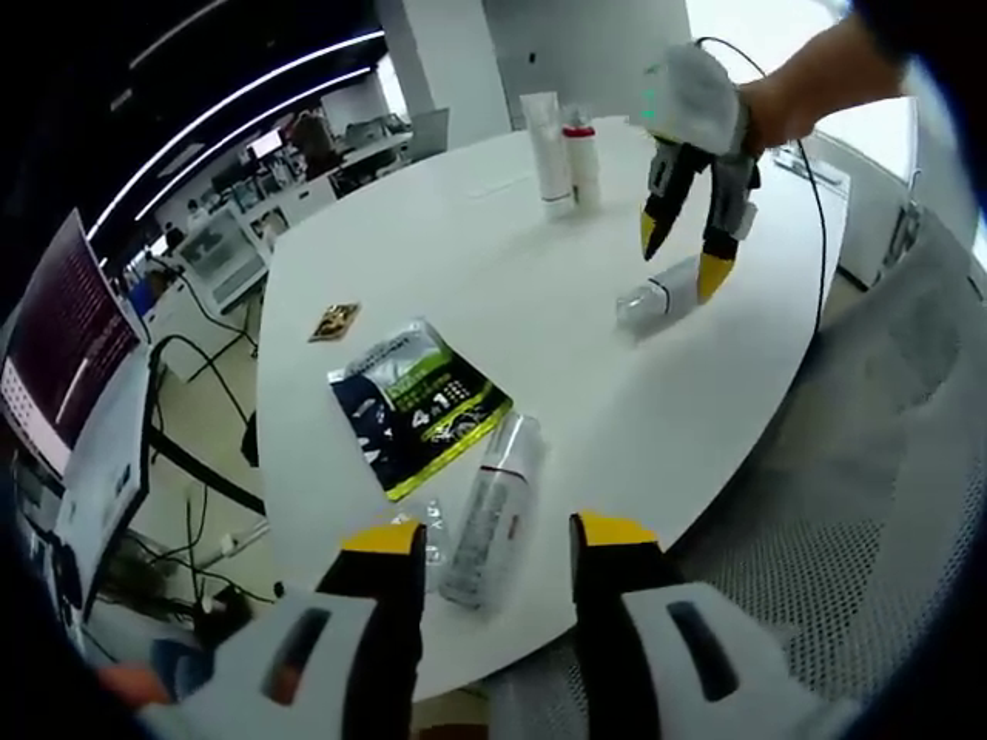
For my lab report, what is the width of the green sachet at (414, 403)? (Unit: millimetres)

117

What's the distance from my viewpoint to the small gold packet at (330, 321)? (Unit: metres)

0.377

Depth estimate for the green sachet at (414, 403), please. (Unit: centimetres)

26.2

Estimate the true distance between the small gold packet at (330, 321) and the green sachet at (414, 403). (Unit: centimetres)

20.7

